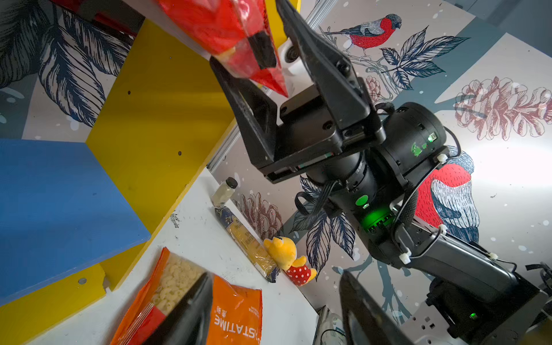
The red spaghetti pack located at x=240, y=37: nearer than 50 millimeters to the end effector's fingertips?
no
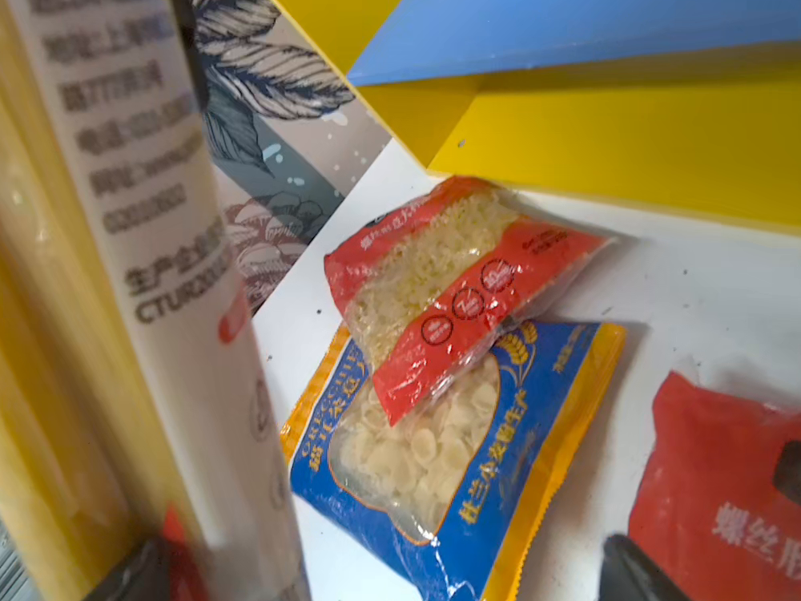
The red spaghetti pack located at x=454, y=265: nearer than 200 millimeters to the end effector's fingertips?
no
